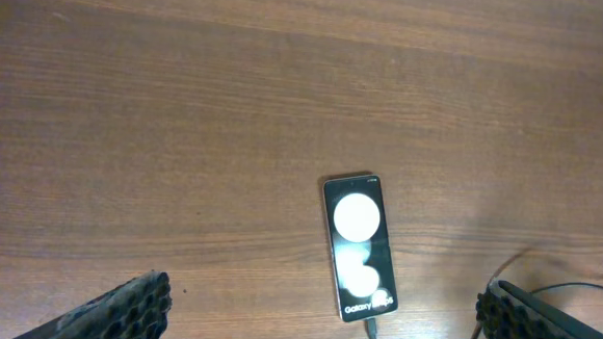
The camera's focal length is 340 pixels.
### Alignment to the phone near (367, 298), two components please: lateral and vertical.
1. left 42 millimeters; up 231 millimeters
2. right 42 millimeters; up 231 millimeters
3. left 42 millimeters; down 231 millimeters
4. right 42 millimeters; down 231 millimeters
4

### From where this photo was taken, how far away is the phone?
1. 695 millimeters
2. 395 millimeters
2

